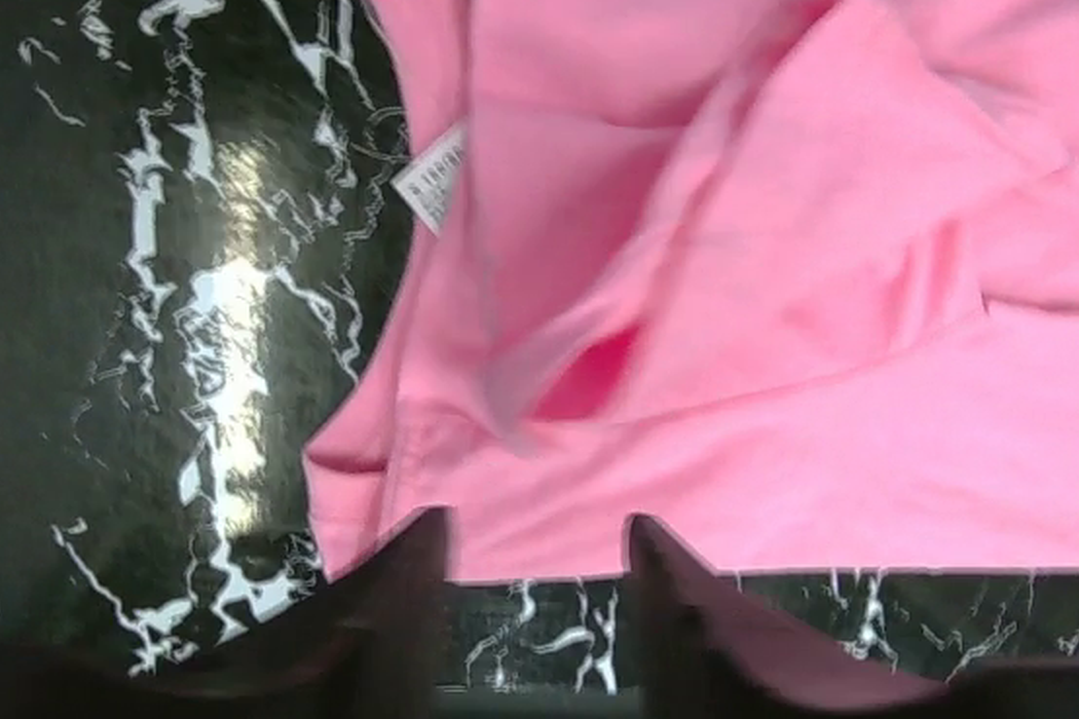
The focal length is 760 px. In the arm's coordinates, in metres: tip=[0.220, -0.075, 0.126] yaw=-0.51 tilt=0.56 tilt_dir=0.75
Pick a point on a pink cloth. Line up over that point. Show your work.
Pink cloth: at (793, 275)
Spot straight below the gripper: (479, 379)
Offset right in the image: about 0.109 m
Offset up in the image: about 0.032 m
Image right, in the arm's axes = (cos(yaw), sin(yaw)) = (cos(-0.51), sin(-0.51)) = (0.873, -0.488)
Image up, in the arm's axes = (-sin(yaw), cos(yaw)) = (0.488, 0.873)
Move = offset right * image right + offset up * image up = 0.109 * (0.873, -0.488) + 0.032 * (0.488, 0.873) = (0.111, -0.025) m
New position = tip + move = (0.220, -0.075) + (0.111, -0.025) = (0.331, -0.100) m
Distance to move = sqrt(0.111^2 + (-0.025)^2) = 0.114 m
Lined up before the move (within 0.02 m)? 0.114 >= 0.02, so no
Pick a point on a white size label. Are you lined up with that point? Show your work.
White size label: at (425, 184)
Spot straight below the gripper: (479, 379)
Offset right in the image: about -0.015 m
Offset up in the image: about 0.062 m
Image right, in the arm's axes = (cos(yaw), sin(yaw)) = (cos(-0.51), sin(-0.51)) = (0.873, -0.488)
Image up, in the arm's axes = (-sin(yaw), cos(yaw)) = (0.488, 0.873)
Move = offset right * image right + offset up * image up = -0.015 * (0.873, -0.488) + 0.062 * (0.488, 0.873) = (0.017, 0.061) m
New position = tip + move = (0.220, -0.075) + (0.017, 0.061) = (0.237, -0.014) m
Distance to move = sqrt(0.017^2 + 0.061^2) = 0.063 m
Lined up (within 0.02 m)? 0.063 >= 0.02, so no
